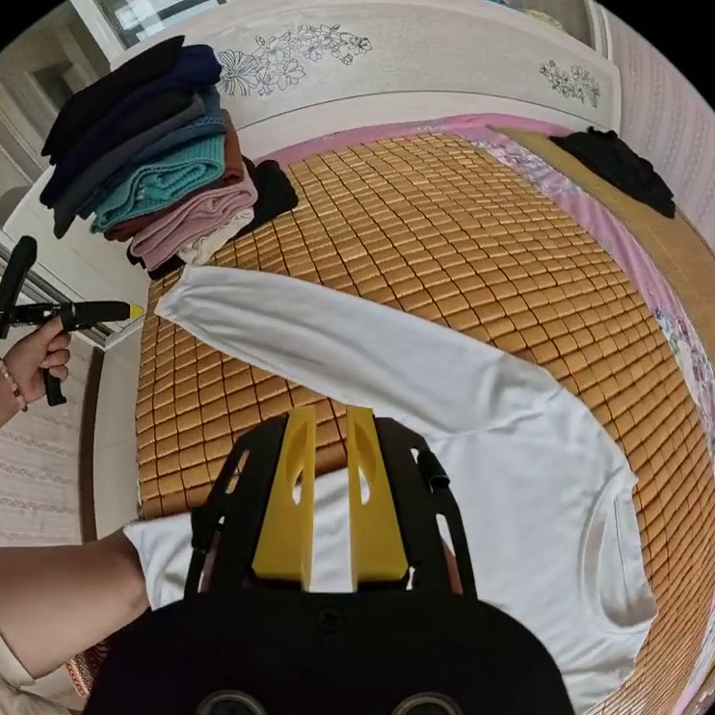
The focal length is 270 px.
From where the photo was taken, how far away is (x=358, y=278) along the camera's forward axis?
14.86 inches

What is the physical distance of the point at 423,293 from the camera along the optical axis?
0.35 metres

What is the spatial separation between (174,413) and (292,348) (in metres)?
0.19

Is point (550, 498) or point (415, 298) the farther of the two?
point (415, 298)

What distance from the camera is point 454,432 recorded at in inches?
10.43

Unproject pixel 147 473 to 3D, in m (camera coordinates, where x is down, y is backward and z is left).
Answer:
(0.148, -0.277, 0.289)

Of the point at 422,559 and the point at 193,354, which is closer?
the point at 422,559

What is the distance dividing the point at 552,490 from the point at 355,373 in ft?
0.85

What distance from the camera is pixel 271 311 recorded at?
360 millimetres

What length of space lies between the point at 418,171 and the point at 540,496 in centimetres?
62.5

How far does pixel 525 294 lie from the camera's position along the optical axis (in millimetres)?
342

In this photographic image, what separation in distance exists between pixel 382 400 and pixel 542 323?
244 millimetres

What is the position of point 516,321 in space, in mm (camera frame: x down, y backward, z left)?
(-53, -322, -204)

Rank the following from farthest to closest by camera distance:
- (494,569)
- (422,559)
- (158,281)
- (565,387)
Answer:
(158,281) → (565,387) → (494,569) → (422,559)

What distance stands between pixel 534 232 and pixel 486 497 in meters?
0.45

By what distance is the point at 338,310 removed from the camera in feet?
1.14

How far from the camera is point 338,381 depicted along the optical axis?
30.5cm

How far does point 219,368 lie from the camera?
334 mm

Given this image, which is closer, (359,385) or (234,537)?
(234,537)

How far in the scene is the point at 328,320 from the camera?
0.34 meters

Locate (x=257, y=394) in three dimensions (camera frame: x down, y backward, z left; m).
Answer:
(0.042, -0.309, 0.120)

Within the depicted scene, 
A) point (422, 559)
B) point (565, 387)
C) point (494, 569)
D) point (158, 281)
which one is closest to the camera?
point (422, 559)

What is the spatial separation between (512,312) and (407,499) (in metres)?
0.34
